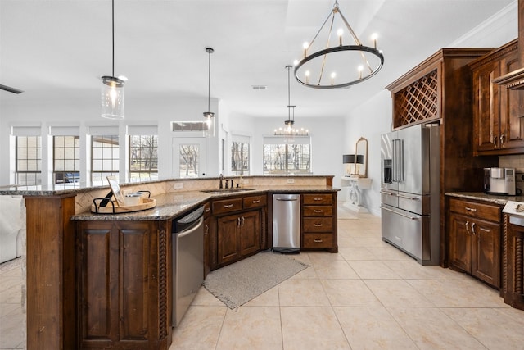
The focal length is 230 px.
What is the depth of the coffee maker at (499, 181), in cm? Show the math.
Edges: (483, 181), (515, 181)
Actual size ≈ 34.1 cm
Size in the image = 515 - 483 = 32 px
Distance = focal length × actual size / size in the image = 230 × 34.1 / 32 = 245.1 cm
